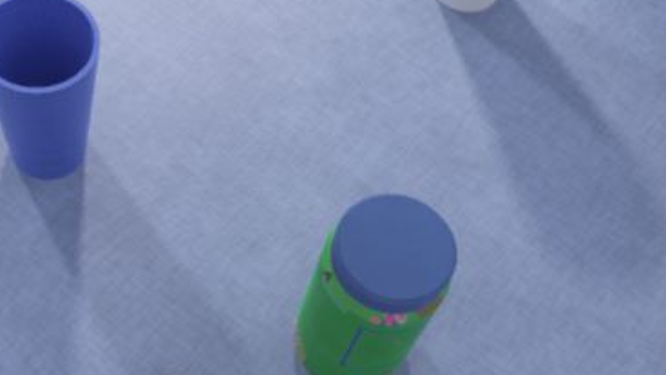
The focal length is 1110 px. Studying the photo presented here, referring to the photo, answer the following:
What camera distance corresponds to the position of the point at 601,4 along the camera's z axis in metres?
0.788

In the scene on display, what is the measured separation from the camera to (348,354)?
0.569 m

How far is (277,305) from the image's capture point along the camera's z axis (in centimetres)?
63.8

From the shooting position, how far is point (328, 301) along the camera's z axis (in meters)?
0.543

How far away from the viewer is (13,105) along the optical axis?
0.571 metres

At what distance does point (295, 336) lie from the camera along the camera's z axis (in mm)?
614
